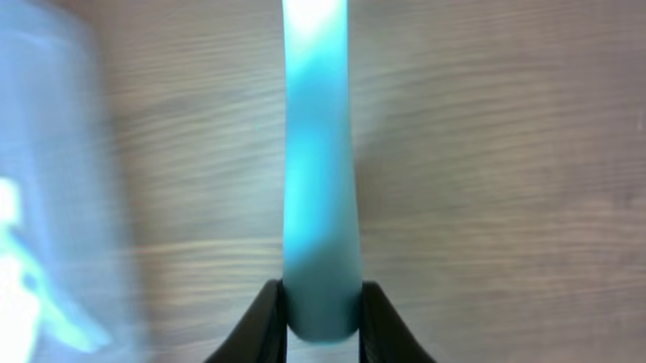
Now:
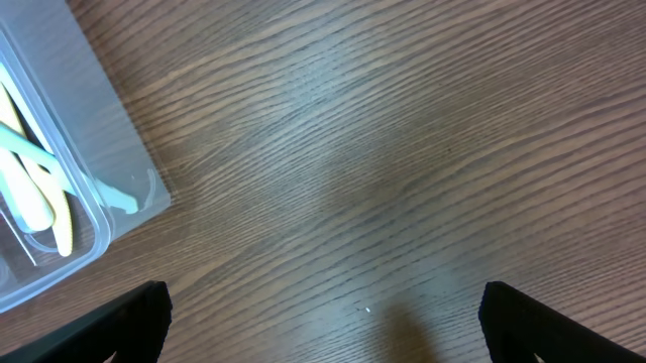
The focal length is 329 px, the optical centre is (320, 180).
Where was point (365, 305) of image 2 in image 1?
out of view
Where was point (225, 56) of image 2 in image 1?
[232, 245]
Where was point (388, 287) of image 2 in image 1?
out of view
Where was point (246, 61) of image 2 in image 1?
[252, 255]
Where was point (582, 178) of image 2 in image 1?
out of view
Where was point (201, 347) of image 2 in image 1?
out of view
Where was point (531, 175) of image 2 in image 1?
out of view
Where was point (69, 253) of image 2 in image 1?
out of view
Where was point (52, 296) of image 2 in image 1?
out of view
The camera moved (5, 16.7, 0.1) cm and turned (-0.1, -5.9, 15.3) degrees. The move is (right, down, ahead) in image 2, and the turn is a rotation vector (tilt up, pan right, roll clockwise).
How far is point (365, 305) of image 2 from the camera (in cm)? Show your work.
Match in image 1: out of view, so can't triangulate
Estimated depth ≈ 28.9 cm
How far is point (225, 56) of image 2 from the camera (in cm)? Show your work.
Match in image 1: (232, 245)
Lens distortion: small
Without the rotation = (232, 245) rotated by (0.1, 5.9, -15.3) degrees = (287, 259)
Parallax in y = 259 − 56 = 203 px
Pixels from centre = 259 − 180 = 79 px
Depth = (focal length × move down − pixels from centre × move ahead) ÷ parallax = (329 × 16.7 − 79 × 0.1) ÷ 203 = (5494.3 − 7.9) ÷ 203 = 5486.4 ÷ 203 = 27.0 cm
